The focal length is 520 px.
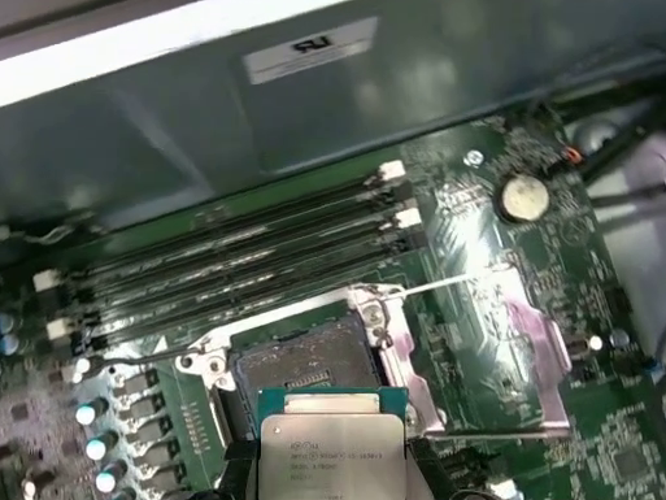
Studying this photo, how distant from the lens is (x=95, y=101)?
0.107m

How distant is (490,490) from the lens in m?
0.207

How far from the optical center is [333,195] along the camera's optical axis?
0.732 ft

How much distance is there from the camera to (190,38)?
0.076m

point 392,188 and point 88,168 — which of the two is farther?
point 392,188

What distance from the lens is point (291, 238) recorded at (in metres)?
0.222

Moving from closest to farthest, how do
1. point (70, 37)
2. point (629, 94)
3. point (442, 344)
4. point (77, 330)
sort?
point (70, 37)
point (77, 330)
point (442, 344)
point (629, 94)

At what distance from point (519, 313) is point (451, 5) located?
0.146m

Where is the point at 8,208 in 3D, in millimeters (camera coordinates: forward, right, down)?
(157, -103, -13)

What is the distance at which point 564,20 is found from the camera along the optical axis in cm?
15.5

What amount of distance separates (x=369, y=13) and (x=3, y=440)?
0.727 feet

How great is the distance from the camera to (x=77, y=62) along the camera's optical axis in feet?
0.245

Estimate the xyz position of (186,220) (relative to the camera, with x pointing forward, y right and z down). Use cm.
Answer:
(22.2, -6.4, -1.3)

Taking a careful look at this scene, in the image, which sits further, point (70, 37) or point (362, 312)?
point (362, 312)

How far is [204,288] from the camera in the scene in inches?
8.62

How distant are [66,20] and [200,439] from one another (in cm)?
18.2

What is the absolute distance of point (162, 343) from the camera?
217mm

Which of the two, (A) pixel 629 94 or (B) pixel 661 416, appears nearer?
(B) pixel 661 416

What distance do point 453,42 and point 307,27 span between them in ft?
0.173

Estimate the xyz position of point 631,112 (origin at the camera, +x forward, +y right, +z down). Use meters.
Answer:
(0.254, 0.143, -0.066)

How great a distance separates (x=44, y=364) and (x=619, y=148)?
0.275 m

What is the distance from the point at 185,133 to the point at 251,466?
91 mm

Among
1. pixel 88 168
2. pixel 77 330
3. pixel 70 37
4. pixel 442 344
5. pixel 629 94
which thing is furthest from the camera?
pixel 629 94
